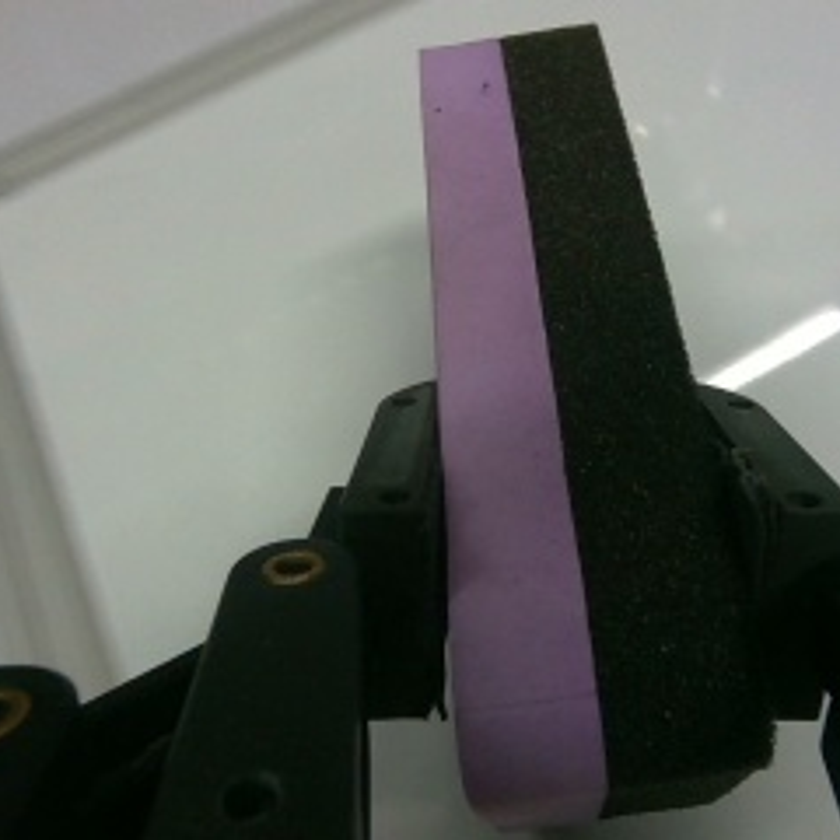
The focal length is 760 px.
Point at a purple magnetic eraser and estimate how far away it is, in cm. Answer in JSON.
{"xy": [526, 708], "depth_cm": 7.4}
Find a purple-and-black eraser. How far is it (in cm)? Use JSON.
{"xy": [610, 705], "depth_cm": 7.4}
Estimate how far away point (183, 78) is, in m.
0.207
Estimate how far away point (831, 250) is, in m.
0.154
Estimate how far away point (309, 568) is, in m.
0.073
